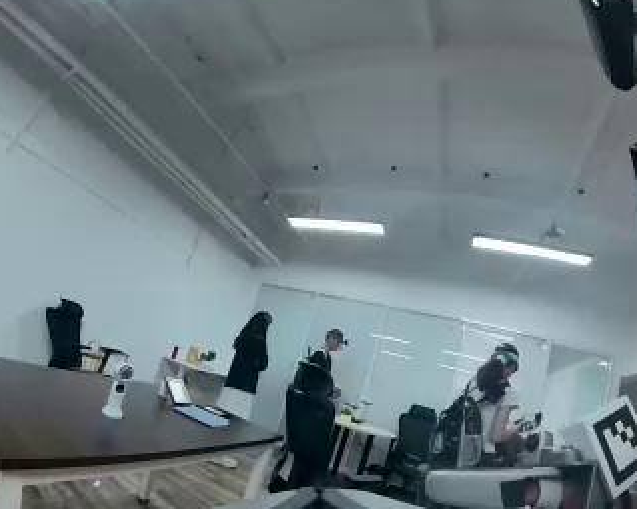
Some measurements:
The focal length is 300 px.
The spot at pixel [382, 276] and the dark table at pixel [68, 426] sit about four hundred twenty-three centimetres from each other.
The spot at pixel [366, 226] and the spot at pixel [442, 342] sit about one hundred eighty-two centimetres from each other.
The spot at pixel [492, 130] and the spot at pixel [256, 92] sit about two hundred forty-nine centimetres from each other.
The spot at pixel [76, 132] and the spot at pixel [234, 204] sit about two hundred thirty centimetres from each other.
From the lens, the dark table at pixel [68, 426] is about fifty-four centimetres away.
